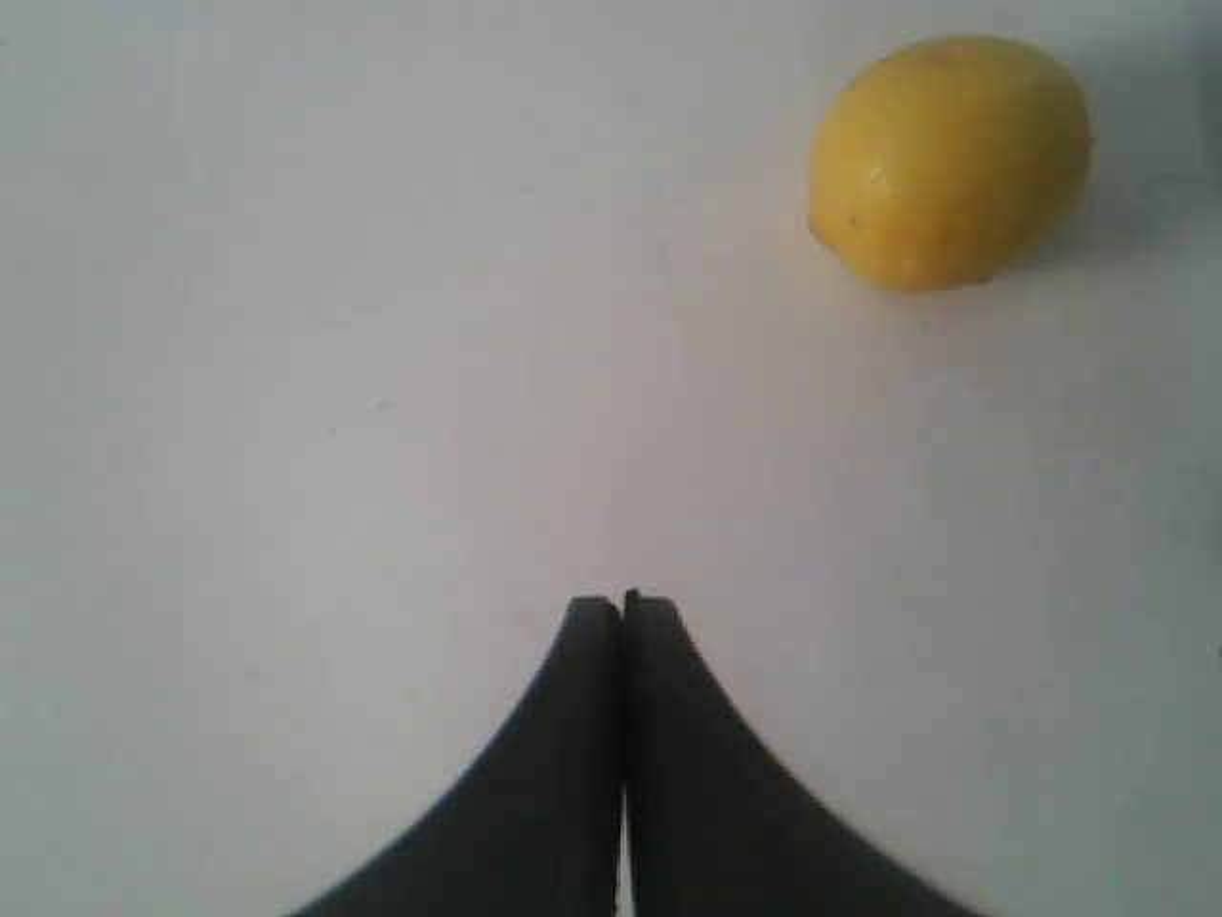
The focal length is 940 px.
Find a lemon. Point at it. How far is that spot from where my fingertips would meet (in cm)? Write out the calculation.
Where the fingertips would meet: at (621, 667), depth ≈ 12.0 cm
Lemon: at (951, 153), depth ≈ 20.4 cm
Forward = object depth - fingertip depth = 20.4 - 12.0 = 8.4 cm
Right of the fingertips ≈ 7.2 cm
Down from the fingertips ≈ -8.8 cm
Total distance = √(forward² + right² + down²) = √(8.4² + 7.2² + (-8.8)²) = 14.1 cm
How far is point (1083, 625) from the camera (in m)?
0.241
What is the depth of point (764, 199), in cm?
26.0
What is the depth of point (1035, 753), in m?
0.238
